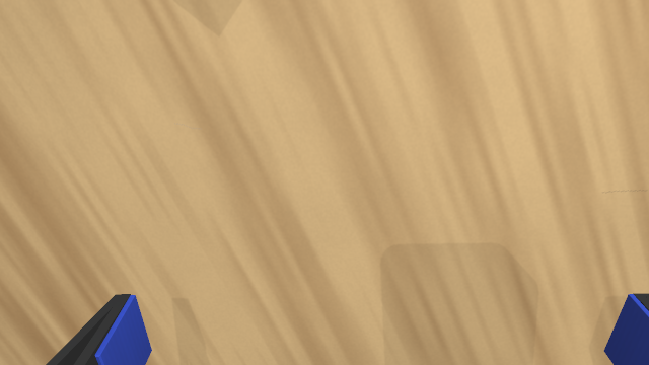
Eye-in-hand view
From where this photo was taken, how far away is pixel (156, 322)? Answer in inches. 4.7
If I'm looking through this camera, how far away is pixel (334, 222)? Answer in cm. 10.4
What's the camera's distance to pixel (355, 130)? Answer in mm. 96
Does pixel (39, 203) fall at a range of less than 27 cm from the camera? yep
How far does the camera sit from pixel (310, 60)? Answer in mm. 91
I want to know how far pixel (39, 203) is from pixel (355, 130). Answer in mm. 84
